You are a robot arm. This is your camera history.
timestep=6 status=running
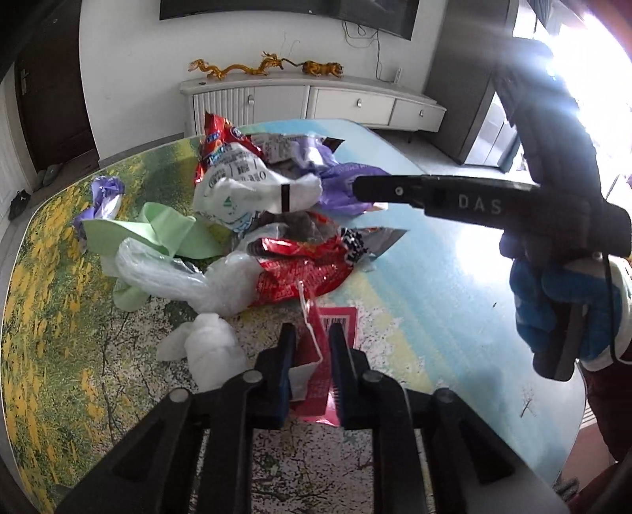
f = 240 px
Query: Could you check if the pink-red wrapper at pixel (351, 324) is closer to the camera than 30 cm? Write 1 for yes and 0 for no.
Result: 1
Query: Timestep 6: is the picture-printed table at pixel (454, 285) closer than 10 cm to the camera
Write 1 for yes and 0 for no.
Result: 0
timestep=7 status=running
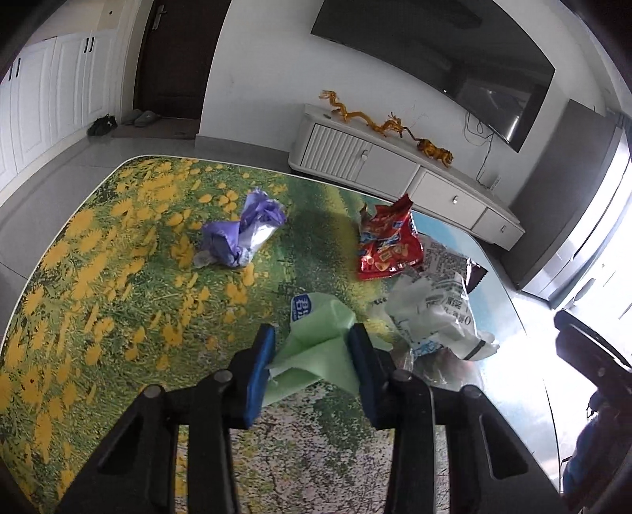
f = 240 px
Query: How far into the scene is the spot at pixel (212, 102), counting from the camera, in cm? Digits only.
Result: 108.8
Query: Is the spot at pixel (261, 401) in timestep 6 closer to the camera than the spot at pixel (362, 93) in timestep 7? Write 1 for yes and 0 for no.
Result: 1
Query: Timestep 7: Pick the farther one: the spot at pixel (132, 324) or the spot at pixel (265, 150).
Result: spot at pixel (265, 150)
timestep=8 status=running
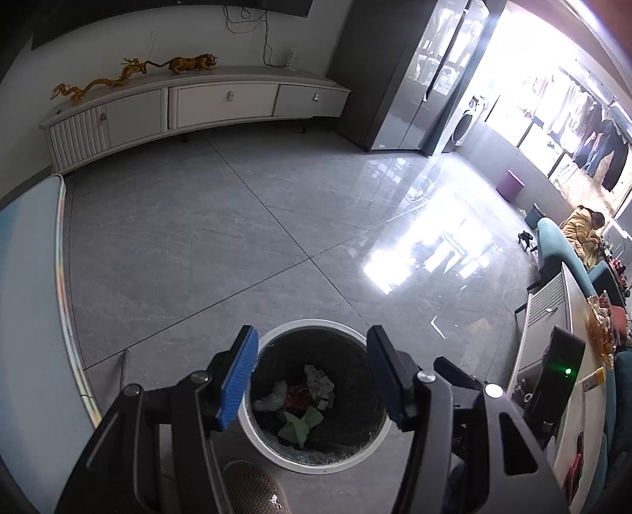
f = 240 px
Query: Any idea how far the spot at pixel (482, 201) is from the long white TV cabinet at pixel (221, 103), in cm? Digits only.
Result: 239.7
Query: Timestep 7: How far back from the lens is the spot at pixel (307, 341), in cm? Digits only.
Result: 11.6
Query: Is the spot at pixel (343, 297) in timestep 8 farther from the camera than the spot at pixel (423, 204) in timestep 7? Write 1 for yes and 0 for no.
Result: 0
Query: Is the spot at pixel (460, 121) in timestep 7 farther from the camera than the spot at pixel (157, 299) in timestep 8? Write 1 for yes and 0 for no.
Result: 1
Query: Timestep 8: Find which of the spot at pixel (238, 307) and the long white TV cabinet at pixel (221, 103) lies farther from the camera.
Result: long white TV cabinet at pixel (221, 103)
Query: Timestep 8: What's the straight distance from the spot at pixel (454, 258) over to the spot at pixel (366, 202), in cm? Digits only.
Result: 55.8
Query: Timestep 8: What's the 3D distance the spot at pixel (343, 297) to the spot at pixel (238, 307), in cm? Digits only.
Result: 33.5
